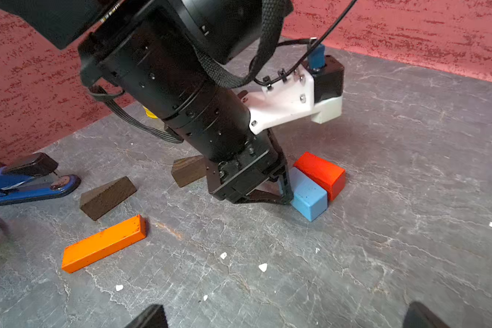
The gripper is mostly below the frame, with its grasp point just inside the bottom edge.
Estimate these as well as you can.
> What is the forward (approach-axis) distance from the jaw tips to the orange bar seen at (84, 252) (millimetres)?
That'd be 159mm.
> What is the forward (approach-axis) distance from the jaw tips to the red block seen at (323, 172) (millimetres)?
That'd be 208mm.
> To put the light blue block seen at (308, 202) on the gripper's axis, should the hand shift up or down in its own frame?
It's down.
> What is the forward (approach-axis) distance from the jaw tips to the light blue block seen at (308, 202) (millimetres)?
That'd be 175mm.
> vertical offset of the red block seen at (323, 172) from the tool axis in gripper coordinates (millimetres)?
Shift 38mm down.
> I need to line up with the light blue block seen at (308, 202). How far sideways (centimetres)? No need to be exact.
3cm to the right, roughly.
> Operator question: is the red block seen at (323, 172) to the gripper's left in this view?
no
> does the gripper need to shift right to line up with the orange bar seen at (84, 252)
no
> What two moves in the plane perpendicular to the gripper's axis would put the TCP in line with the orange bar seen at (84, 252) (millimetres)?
Shift 231mm to the left and 113mm down.
